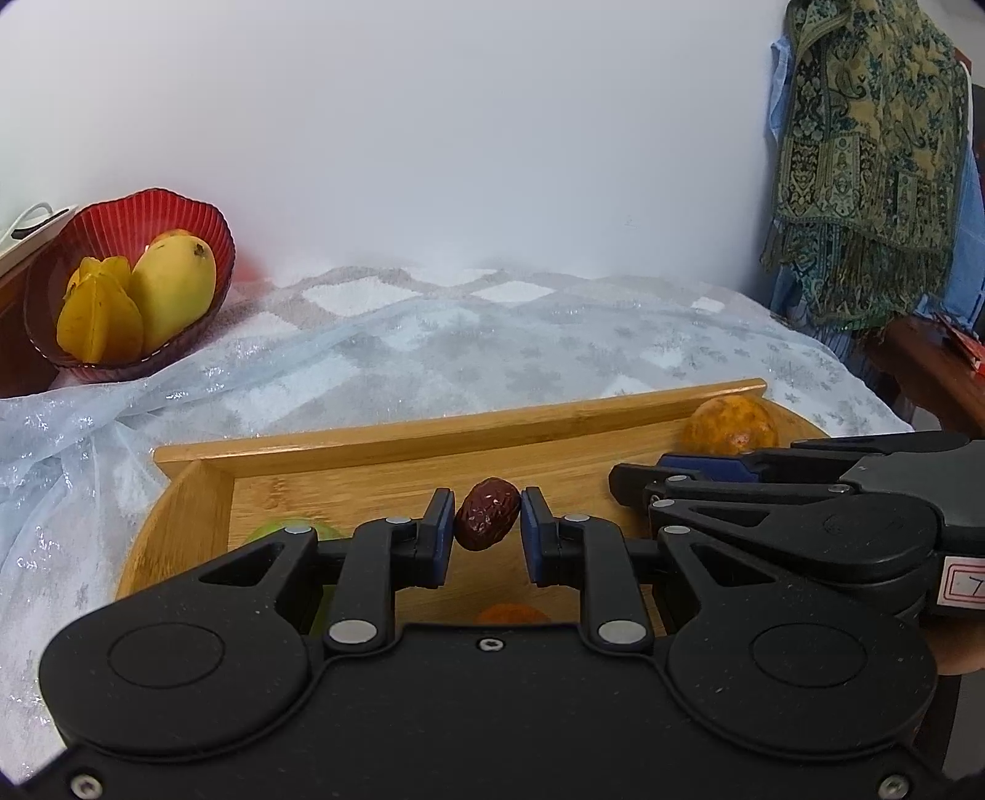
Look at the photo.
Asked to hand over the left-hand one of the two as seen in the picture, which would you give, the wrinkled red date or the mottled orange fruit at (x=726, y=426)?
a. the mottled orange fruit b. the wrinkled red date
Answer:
b
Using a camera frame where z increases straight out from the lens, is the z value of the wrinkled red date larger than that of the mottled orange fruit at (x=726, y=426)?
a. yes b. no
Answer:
b
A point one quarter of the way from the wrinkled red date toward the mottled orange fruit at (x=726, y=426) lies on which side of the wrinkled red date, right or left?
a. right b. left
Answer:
a
